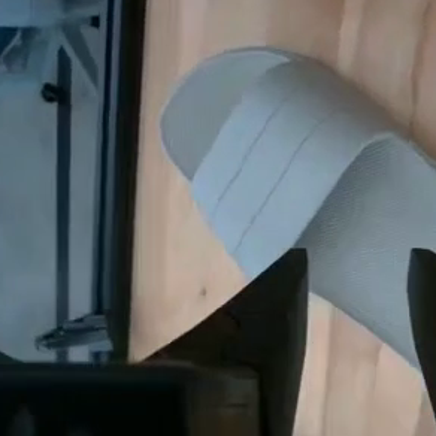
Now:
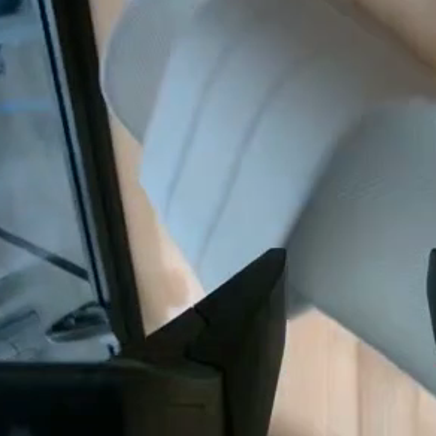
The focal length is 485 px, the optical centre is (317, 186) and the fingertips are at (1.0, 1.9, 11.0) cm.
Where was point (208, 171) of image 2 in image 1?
[259, 185]
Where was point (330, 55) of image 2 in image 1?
[347, 111]
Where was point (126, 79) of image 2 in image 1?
[179, 129]
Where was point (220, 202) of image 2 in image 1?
[259, 207]
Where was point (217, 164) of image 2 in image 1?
[264, 181]
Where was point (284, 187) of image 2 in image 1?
[308, 198]
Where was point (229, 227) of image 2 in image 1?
[263, 227]
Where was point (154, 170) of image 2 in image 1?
[208, 185]
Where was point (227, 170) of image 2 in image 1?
[272, 185]
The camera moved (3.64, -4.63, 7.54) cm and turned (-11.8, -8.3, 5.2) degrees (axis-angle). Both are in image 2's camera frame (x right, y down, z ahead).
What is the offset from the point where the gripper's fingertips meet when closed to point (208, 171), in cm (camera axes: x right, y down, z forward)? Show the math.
In image 1: (259, 185)
Lens distortion: small
With the camera's turn undone = (259, 185) rotated by (11.8, 8.3, -5.2) degrees = (325, 86)
Disparity in x = 325 - 208 = 117 px
Pixels from centre = 325 - 317 = 8 px
Depth = (focal length * move right - pixels from centre * move ahead) / disparity = (485 * 3.64 - 8 * 7.54) / 117 = (1765.4 - 60.32) / 117 = 1705.08 / 117 = 14.6 cm
Right of the camera = (x - centre x) * depth / focal length = (208 - 317) * 14.6 / 485 = -3.3 cm
Down from the camera = (y - centre y) * depth / focal length = (171 - 186) * 14.6 / 485 = -0.5 cm
Offset = (right, down, depth) - fingertips = (-3.3, -0.5, 14.6) - (1.0, 1.9, 11.0) = (-4.3, -2.4, 3.6) cm
Between the fingers? no
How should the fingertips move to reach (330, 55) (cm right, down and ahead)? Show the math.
In image 1: (347, 111)
Lens distortion: small
With the camera's turn undone = (347, 111) rotated by (11.8, 8.3, -5.2) degrees = (410, -5)
Disparity in x = 410 - 330 = 80 px
Pixels from centre = 410 - 317 = 93 px
Depth = (focal length * move right - pixels from centre * move ahead) / disparity = (485 * 3.64 - 93 * 7.54) / 80 = (1765.4 - 701.22) / 80 = 1064.18 / 80 = 13.3 cm
Right of the camera = (x - centre x) * depth / focal length = (330 - 317) * 13.3 / 485 = 0.4 cm
Down from the camera = (y - centre y) * depth / focal length = (55 - 186) * 13.3 / 485 = -3.6 cm
Offset = (right, down, depth) - fingertips = (0.4, -3.6, 13.3) - (1.0, 1.9, 11.0) = (-0.6, -5.5, 2.3) cm
Between the fingers? no
